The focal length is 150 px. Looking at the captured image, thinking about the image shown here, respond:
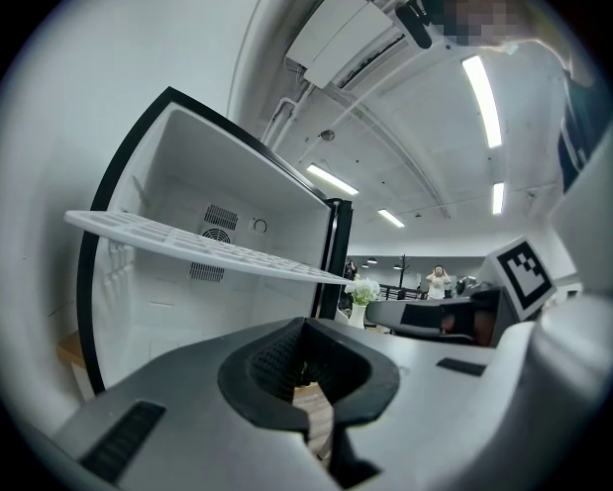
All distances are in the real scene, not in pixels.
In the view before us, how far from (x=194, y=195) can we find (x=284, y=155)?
3.645m

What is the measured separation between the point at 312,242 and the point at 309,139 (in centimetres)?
316.5

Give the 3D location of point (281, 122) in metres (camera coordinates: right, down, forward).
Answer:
(-0.323, -1.646, 1.626)

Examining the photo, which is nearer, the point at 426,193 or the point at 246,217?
the point at 246,217

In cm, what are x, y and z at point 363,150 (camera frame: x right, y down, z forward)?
(120.0, -196.3, 267.4)

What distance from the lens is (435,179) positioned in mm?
2634

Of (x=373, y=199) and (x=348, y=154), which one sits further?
(x=373, y=199)

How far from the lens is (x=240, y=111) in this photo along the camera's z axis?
1387mm

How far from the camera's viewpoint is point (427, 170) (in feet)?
8.138

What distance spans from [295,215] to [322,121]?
2.796m

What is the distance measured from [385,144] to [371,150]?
18.19 inches

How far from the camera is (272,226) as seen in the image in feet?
1.437

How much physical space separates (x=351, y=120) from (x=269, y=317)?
9.856 ft

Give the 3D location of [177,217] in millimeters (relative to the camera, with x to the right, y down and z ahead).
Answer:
(-275, -60, 255)

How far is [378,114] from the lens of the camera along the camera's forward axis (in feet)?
5.574

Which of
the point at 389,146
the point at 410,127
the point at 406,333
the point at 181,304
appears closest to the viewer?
the point at 406,333

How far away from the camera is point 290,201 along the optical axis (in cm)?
36.2

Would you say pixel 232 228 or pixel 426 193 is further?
pixel 426 193

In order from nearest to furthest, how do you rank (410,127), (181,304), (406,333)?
(406,333) → (181,304) → (410,127)

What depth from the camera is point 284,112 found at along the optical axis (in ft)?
4.909

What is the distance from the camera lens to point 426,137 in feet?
5.908

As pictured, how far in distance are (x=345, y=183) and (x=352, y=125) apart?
110.8 centimetres

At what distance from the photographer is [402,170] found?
2854mm
